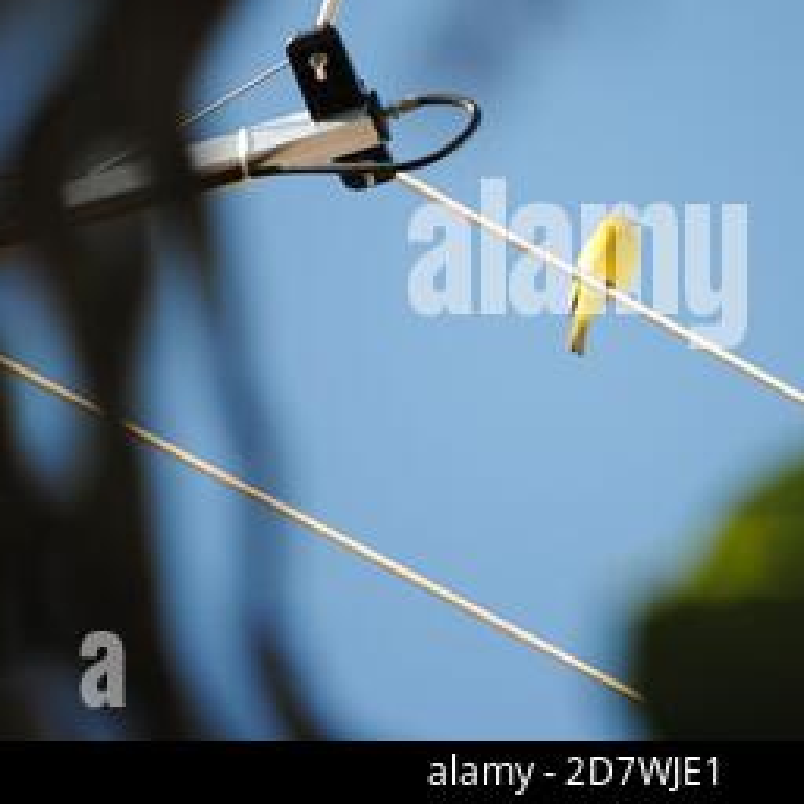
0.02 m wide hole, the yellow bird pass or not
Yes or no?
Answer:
No.
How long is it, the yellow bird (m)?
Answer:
0.12 m, roughly.
